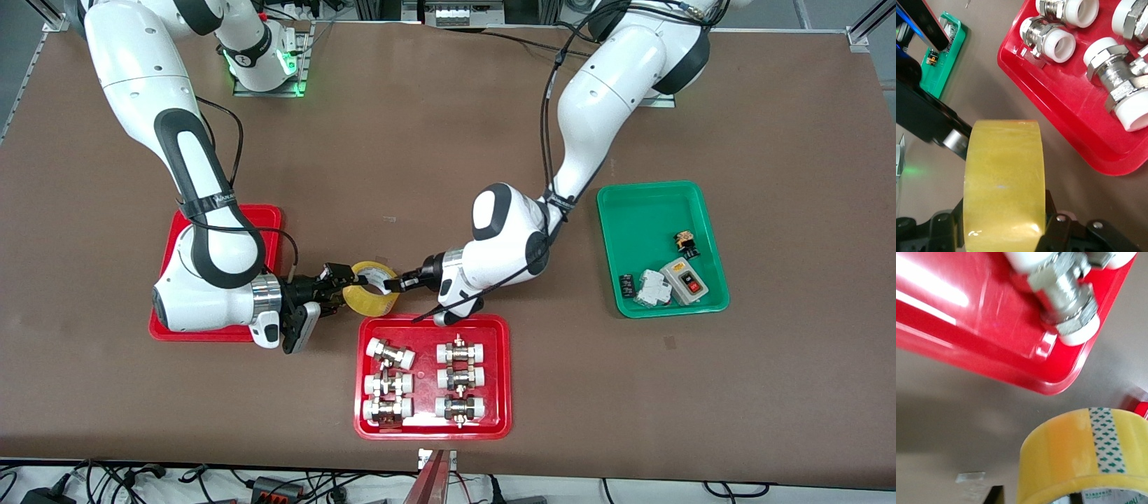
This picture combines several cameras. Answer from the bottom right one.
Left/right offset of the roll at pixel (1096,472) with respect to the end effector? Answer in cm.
right 3.3
